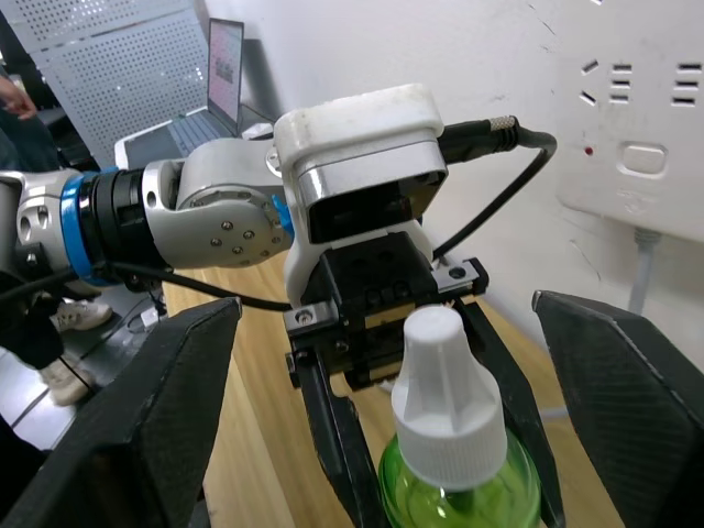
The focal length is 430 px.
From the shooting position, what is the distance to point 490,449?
0.327ft

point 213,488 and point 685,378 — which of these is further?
point 213,488

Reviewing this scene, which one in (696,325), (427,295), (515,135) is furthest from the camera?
(696,325)

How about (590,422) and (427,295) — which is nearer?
(590,422)

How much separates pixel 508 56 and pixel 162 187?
0.792 feet

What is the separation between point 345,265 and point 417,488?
7.6 cm

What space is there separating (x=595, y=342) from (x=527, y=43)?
0.258 m

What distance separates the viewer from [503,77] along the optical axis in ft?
0.999

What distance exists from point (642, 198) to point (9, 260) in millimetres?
312

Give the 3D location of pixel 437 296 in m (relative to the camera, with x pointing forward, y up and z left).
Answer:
(0.154, -0.011, -0.030)

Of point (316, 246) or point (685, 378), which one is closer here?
point (685, 378)

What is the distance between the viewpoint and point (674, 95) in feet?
0.587

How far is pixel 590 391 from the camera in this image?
82mm

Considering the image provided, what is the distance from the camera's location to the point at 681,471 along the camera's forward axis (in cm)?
6.0

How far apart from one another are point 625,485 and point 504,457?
0.035 metres

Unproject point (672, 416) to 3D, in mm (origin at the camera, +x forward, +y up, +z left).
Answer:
(62, -22, -46)

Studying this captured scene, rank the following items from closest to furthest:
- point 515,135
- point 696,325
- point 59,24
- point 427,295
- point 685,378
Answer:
point 685,378 < point 427,295 < point 515,135 < point 696,325 < point 59,24

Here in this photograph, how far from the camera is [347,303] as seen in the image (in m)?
0.148

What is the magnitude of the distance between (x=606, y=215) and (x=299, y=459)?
27.2 centimetres

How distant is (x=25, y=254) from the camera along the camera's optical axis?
20.8 cm

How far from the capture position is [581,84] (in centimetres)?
20.7

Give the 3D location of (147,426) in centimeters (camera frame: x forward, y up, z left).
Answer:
(5.9, -2.2, 2.9)

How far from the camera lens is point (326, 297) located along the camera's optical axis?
0.165 meters
